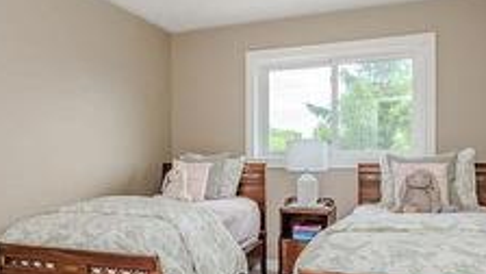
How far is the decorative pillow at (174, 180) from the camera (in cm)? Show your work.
Opposite edges: (174, 160), (174, 199)
Real size ≈ 34.5 cm
Apparent size = 199 - 160 = 39 px
Focal length ≈ 430 px
Depth = focal length · real size / apparent size = 430 · 34.5 / 39 = 380.4 cm
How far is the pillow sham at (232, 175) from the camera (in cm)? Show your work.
Opposite edges: (236, 157), (225, 198)
Real size ≈ 40.0 cm
Apparent size = √((236 - 225)² + (198 - 157)²) = 42 px
Depth = focal length · real size / apparent size = 430 · 40.0 / 42 = 409.5 cm
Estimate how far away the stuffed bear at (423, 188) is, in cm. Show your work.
Opposite edges: (398, 205), (443, 205)
Real size ≈ 31.1 cm
Apparent size = 443 - 398 = 45 px
Depth = focal length · real size / apparent size = 430 · 31.1 / 45 = 297.2 cm
